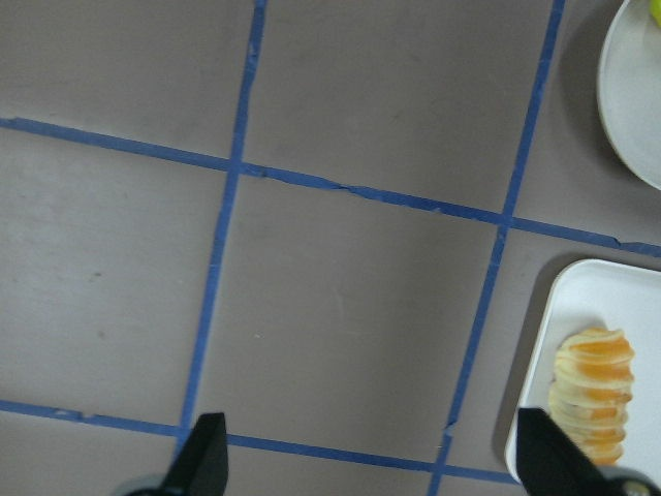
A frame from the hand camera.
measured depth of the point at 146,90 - 0.380 m.
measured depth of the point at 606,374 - 0.406 m.
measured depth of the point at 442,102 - 0.399 m.
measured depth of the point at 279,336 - 0.419 m.
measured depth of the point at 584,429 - 0.412 m.
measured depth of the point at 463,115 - 0.402 m.
